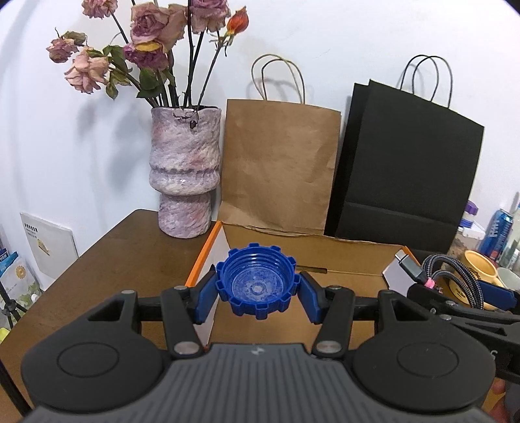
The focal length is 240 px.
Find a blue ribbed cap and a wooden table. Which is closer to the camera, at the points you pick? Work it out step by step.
Blue ribbed cap: at (257, 285), depth ≈ 14.9 cm
Wooden table: at (130, 257), depth ≈ 37.5 cm
Compare the depths: 14.9 < 37.5
Closer to the camera: blue ribbed cap
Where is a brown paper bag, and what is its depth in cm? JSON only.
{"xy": [276, 166], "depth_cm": 41.3}
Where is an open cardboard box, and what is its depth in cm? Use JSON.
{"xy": [341, 251], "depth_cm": 38.8}
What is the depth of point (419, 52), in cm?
32.4
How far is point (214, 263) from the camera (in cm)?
32.8
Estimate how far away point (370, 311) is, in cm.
9.5
